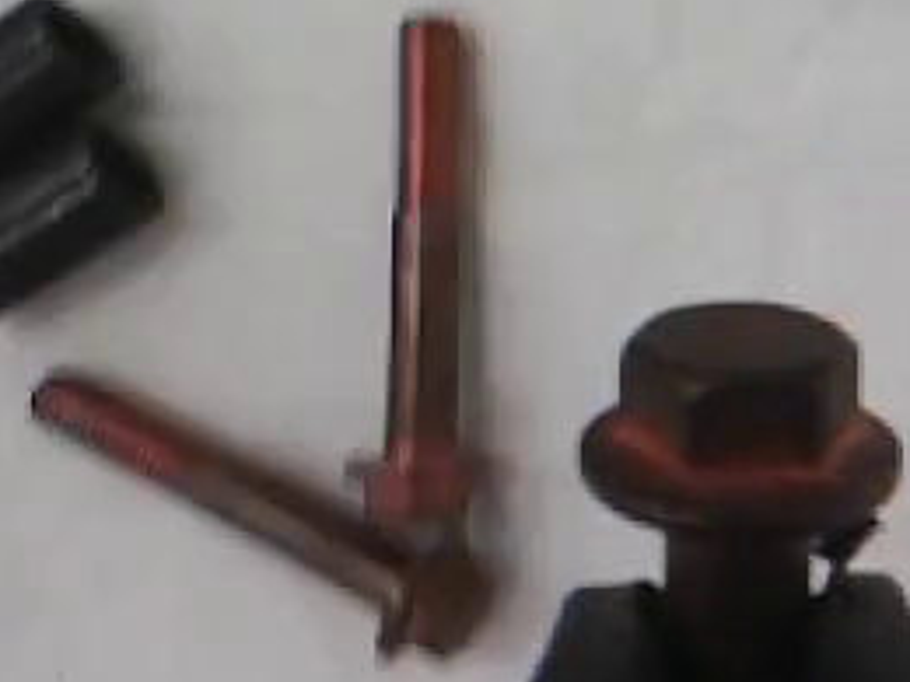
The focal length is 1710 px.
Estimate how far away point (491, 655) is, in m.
0.257
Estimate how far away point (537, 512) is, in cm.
25.6
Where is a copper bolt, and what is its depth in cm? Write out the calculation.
Location: (421, 480)
Endpoints: (414, 19), (414, 522)
Size in the image = 522 - 19 = 503 px
Physical size ≈ 7.2 cm
Depth = focal length * physical size / size in the image = 1710 * 7.2 / 503 = 24.5 cm
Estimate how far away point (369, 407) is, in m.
0.260
